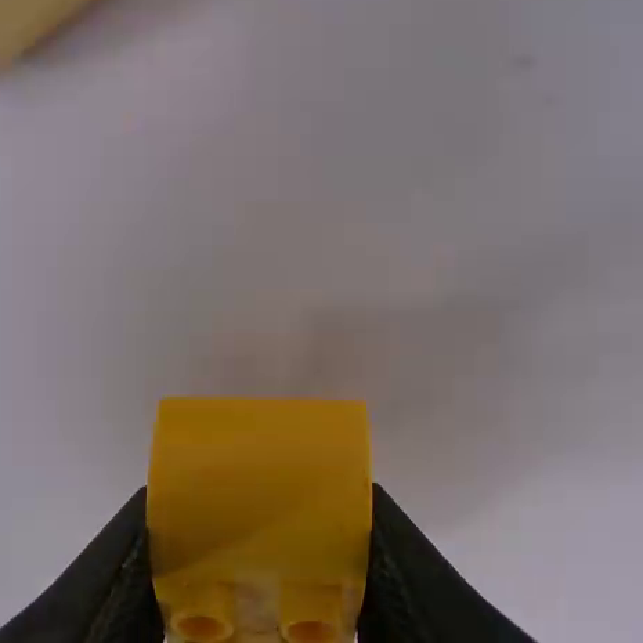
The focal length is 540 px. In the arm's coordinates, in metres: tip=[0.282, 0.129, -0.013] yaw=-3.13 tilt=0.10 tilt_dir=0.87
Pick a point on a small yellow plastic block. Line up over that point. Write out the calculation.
Small yellow plastic block: at (260, 462)
Where the gripper would land: (261, 516)
Gap right in the image ≈ 0.001 m
Gap up in the image ≈ 0.021 m
Image right, in the arm's axes = (cos(yaw), sin(yaw)) = (cos(-3.13), sin(-3.13)) = (-1.000, -0.012)
Image up, in the arm's axes = (-sin(yaw), cos(yaw)) = (0.012, -1.000)
Move = gap right × image right + gap up × image up = 0.001 × (-1.000, -0.012) + 0.021 × (0.012, -1.000) = (-0.001, -0.021) m
Target = tip + move = (0.282, 0.129) + (-0.001, -0.021) = (0.281, 0.108) m
Distance to move = √((-0.001)² + (-0.021)²) = 0.021 m
Lined up already (within 0.02 m)? 0.021 ≥ 0.02, so no
